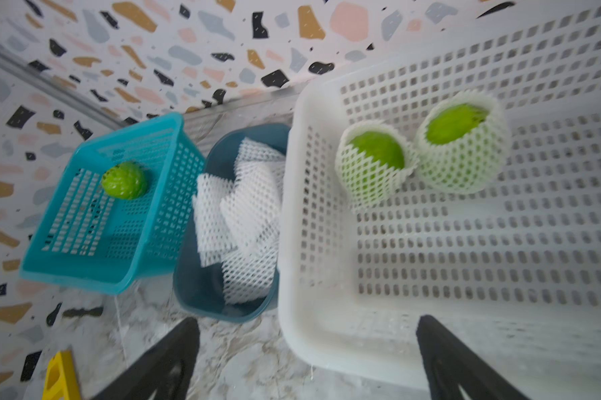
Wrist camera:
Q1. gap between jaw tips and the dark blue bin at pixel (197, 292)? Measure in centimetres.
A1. The dark blue bin lies roughly 26.6 cm from the fingertips.

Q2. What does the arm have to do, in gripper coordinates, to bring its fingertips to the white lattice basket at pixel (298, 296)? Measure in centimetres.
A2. In the gripper frame, the offset from the fingertips to the white lattice basket at pixel (298, 296) is 1.0 cm left, 6.5 cm down and 7.4 cm forward.

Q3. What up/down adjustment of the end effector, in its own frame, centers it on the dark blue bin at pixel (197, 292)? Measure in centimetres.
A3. The up/down move of the end effector in its own frame that lines it up with the dark blue bin at pixel (197, 292) is 15.2 cm down.

